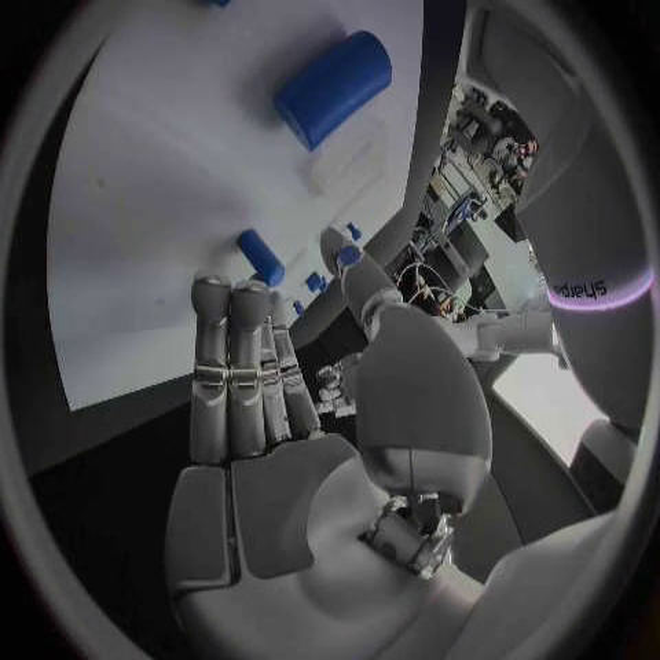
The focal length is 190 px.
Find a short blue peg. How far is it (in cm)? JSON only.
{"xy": [257, 257], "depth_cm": 11.7}
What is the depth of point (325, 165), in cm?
13.3
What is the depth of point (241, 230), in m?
0.12
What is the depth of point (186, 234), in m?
0.09
